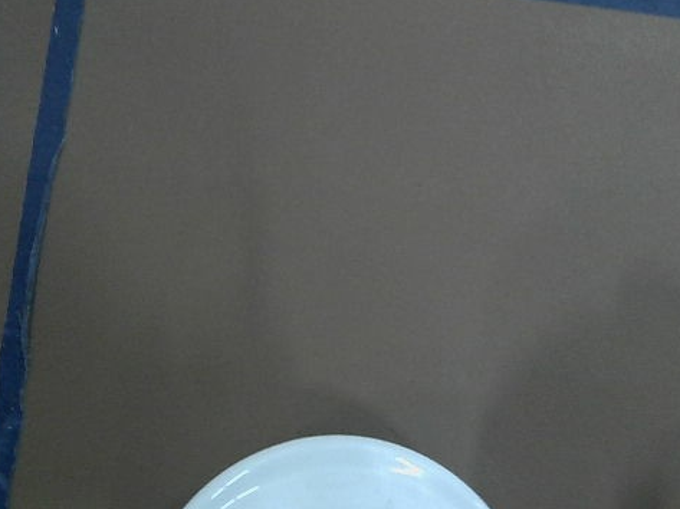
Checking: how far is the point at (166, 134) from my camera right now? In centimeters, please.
About 21.2 centimeters.

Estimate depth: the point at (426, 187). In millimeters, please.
It's 218 millimeters away.

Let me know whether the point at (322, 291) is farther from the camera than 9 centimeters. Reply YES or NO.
YES

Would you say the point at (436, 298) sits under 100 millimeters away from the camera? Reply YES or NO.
NO

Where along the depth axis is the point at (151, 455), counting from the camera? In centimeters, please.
The camera is 19.7 centimeters from the point at (151, 455).

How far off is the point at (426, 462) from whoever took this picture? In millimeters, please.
I'd say 196 millimeters.

